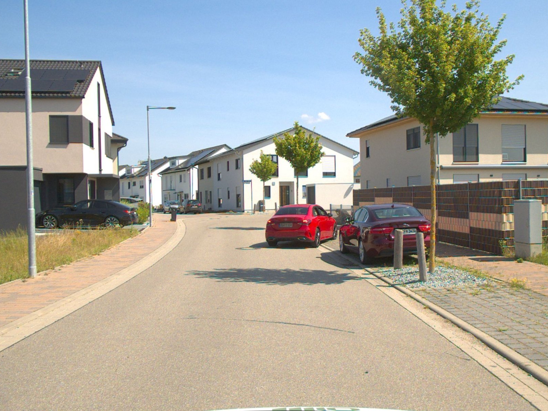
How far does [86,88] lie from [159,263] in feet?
60.5

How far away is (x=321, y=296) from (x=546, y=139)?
93.9 ft

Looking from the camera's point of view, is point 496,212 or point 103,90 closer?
point 496,212

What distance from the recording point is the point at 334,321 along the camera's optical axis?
7.24 m

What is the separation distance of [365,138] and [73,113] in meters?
20.1

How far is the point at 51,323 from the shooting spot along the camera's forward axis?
7.09m

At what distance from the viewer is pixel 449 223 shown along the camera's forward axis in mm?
17601

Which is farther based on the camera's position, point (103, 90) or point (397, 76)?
point (103, 90)

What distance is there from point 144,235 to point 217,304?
1600cm

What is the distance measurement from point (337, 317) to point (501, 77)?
6078 millimetres

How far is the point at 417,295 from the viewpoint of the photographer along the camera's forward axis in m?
9.03

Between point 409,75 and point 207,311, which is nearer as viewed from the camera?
point 207,311

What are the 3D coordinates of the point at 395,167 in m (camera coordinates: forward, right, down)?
(35.07, 7.75, -2.31)

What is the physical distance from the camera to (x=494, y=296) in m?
8.52

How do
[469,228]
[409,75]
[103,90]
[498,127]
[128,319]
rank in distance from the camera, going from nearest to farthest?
[128,319]
[409,75]
[469,228]
[498,127]
[103,90]

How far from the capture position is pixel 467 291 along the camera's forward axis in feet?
29.9

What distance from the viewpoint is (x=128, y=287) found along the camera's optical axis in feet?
33.5

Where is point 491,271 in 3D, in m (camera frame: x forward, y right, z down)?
(11.07, 4.40, 1.26)

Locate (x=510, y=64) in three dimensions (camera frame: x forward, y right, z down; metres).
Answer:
(10.60, 4.58, -2.60)

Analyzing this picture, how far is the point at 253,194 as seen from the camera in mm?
56913

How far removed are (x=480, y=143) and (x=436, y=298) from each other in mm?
24750

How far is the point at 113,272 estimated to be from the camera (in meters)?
12.1

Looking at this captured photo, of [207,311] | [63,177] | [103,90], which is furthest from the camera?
[103,90]
